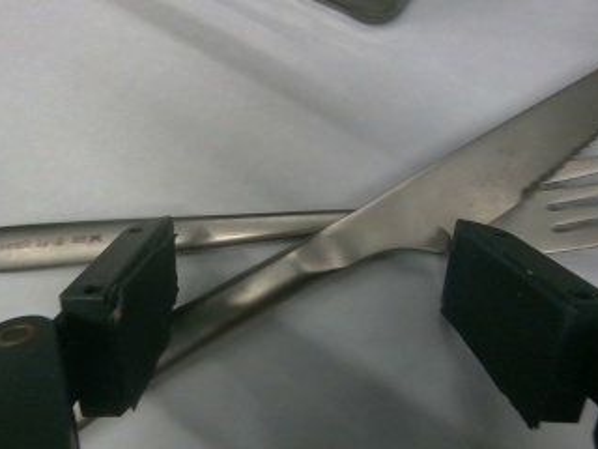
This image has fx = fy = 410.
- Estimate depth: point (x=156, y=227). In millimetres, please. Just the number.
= 84
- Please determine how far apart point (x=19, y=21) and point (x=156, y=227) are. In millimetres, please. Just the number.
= 105
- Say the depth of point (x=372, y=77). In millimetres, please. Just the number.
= 124
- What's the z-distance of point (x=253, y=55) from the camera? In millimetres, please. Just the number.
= 126
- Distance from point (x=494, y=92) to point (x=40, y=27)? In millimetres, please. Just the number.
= 146
